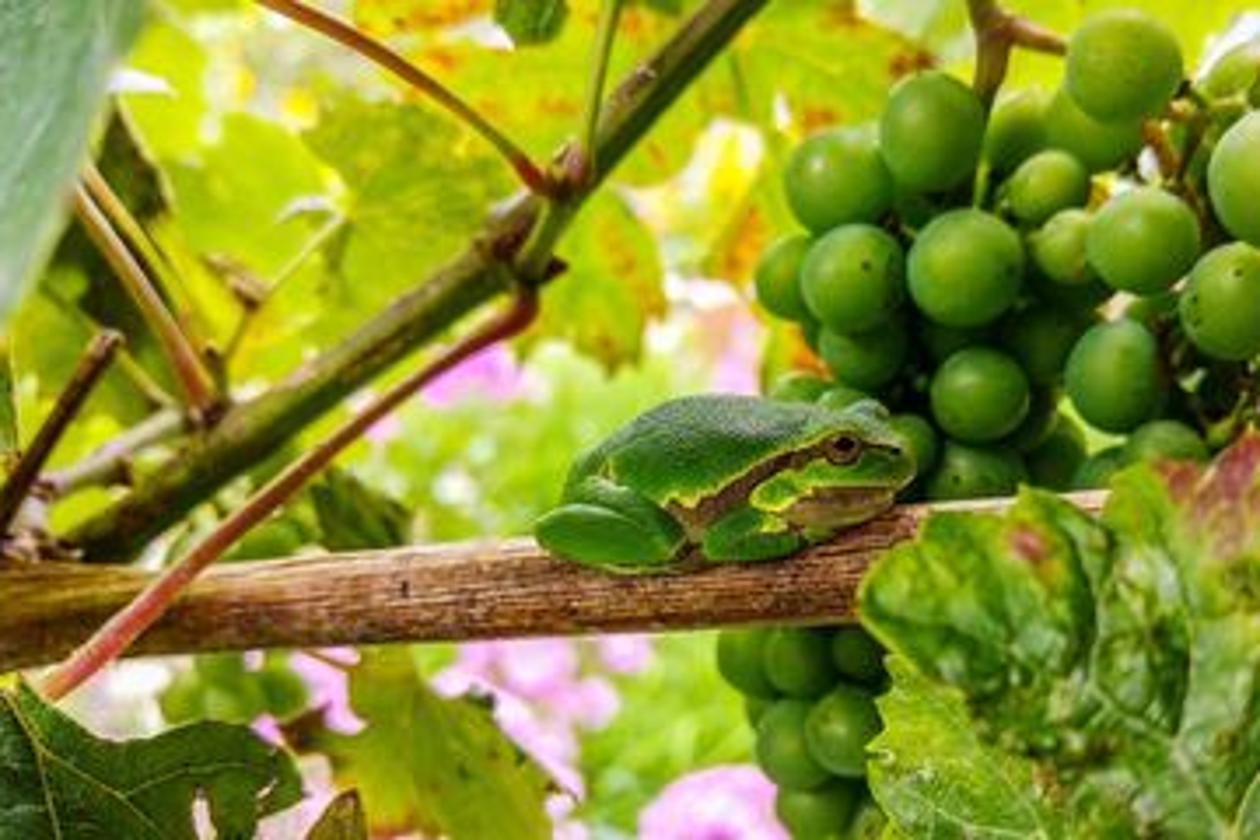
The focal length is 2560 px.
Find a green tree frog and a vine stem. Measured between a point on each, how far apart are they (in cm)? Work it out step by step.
Green tree frog: at (726, 484), depth ≈ 31.0 cm
Vine stem: at (271, 502), depth ≈ 32.0 cm
Gap in the image plane ≈ 5.7 cm
Depth gap = 32.0 - 31.0 = 1.0 cm
Straight-line distance = √(gap in the image plane² + depth gap²) = √(5.7² + 1.0²) = 5.8 cm
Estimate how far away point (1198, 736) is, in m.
0.240
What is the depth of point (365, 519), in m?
0.414
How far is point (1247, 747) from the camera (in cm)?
23.9
